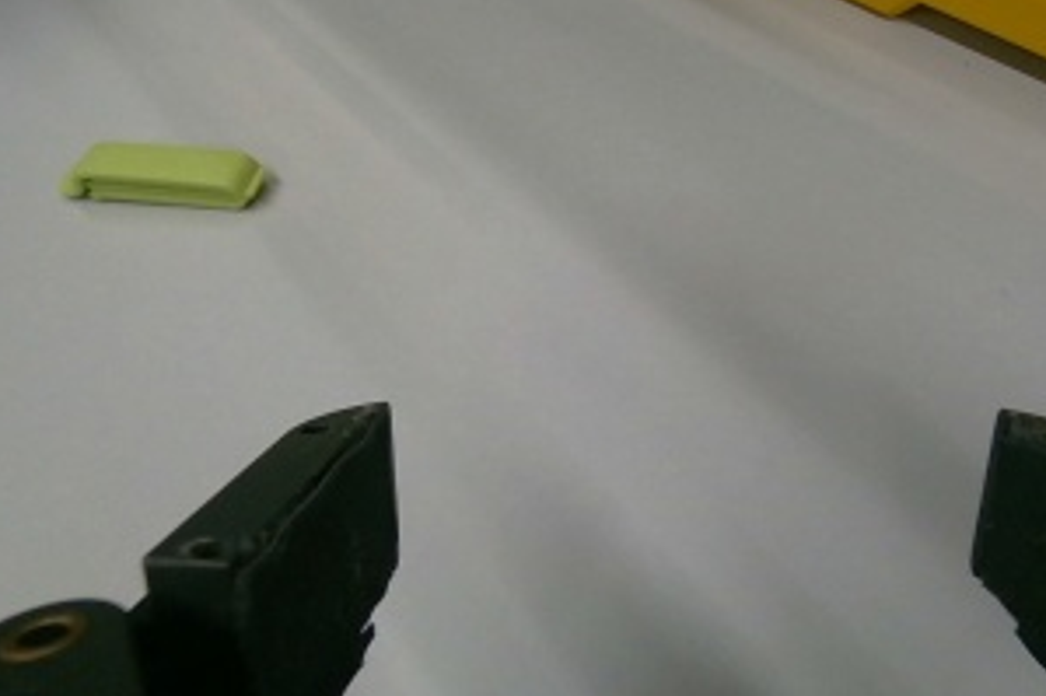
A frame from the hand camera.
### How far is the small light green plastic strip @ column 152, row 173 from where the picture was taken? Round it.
Roughly 21 centimeters.

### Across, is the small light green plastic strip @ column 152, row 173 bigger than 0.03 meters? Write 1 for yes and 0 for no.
0

